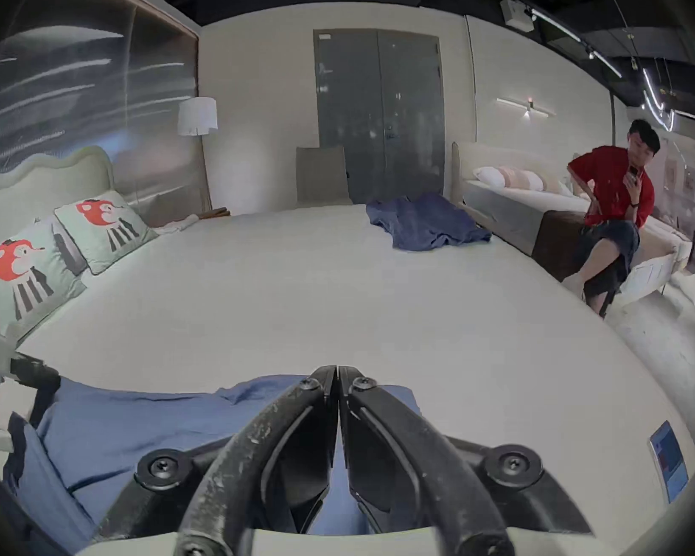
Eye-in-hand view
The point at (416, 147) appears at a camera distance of 2436 millimetres.
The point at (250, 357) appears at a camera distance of 304 millimetres.
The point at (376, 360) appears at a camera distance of 298 millimetres.
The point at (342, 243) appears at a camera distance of 666 millimetres.
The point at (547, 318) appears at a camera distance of 332 millimetres.
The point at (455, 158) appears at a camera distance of 2391 millimetres.
